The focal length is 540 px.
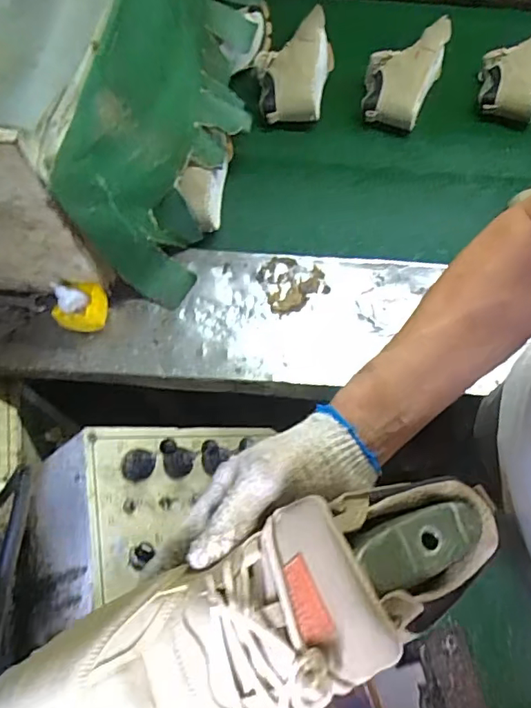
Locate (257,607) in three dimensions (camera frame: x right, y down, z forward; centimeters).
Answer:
(-0.3, 13.9, 31.0)

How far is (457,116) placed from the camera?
105.3 cm

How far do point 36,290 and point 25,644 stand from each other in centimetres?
49.3

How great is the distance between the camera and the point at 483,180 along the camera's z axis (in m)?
1.029

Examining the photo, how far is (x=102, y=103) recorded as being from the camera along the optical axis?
73.5 cm

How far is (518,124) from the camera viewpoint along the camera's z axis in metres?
1.050

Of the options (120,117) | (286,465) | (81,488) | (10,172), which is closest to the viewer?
(286,465)

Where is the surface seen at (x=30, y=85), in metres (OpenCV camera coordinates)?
(-0.270, -0.315, 0.636)

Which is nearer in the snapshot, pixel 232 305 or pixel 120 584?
pixel 120 584

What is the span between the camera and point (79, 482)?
2.270ft

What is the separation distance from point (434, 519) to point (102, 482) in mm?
467

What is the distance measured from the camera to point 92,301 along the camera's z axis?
2.734 ft

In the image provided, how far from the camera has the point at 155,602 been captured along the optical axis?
0.328 metres

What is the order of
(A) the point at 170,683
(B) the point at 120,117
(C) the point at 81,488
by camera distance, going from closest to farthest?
(A) the point at 170,683 → (C) the point at 81,488 → (B) the point at 120,117

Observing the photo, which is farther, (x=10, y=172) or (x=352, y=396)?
(x=10, y=172)

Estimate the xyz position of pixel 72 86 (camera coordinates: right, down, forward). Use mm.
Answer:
(-239, -337, 680)

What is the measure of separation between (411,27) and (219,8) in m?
0.450

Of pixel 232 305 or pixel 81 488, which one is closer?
pixel 81 488

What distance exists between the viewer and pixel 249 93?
1.086m

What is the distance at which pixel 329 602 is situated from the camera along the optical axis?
0.908 feet

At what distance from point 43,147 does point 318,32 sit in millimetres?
663

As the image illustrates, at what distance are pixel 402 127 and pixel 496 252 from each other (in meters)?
0.753

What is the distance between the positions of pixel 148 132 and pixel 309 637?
0.778 m
